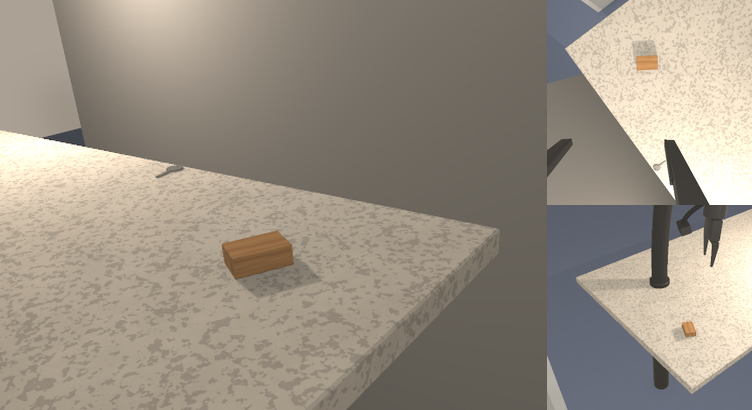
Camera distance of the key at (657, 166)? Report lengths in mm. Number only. 491
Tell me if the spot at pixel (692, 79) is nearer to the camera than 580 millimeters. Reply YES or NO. YES.
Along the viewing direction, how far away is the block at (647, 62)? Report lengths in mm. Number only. 338
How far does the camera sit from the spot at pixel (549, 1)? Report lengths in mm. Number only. 921
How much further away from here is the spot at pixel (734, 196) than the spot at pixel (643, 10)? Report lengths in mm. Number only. 215
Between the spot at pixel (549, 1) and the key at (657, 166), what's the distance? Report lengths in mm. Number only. 1371
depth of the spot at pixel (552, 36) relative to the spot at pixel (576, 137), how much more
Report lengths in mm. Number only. 359
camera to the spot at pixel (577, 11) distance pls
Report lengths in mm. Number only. 939
